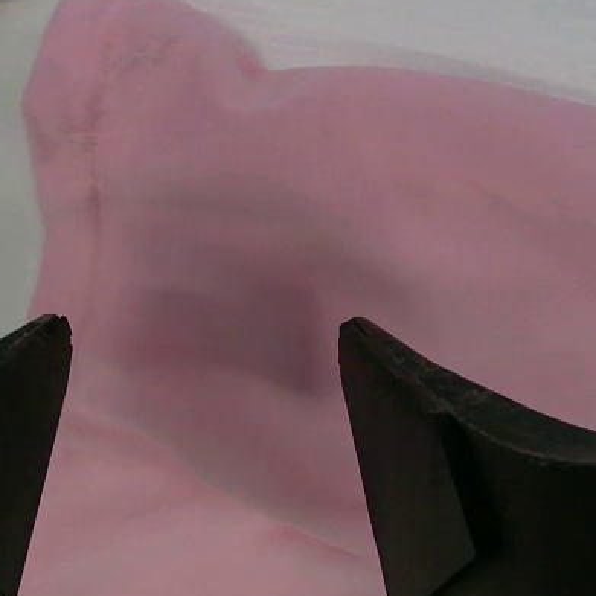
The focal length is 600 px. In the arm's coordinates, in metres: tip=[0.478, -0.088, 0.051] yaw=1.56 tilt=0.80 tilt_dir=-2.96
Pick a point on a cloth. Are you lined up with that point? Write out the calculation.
Cloth: pixel (235, 206)
Where the gripper would land if it went straight down: (222, 306)
Gap right in the image ≈ 0.005 m
Gap up in the image ≈ 0.030 m
Image right, in the arm's axes = (cos(yaw), sin(yaw)) = (cos(1.56), sin(1.56)) = (0.011, 1.000)
Image up, in the arm's axes = (-sin(yaw), cos(yaw)) = (-1.000, 0.011)
Move = gap right · image right + gap up · image up = 0.005 · (0.011, 1.000) + 0.030 · (-1.000, 0.011) = (-0.030, 0.005) m
Target = tip + move = (0.478, -0.088) + (-0.030, 0.005) = (0.448, -0.083) m
Distance to move = √((-0.030)² + 0.005²) = 0.030 m
Lined up (within 0.02 m)? 0.030 ≥ 0.02, so no
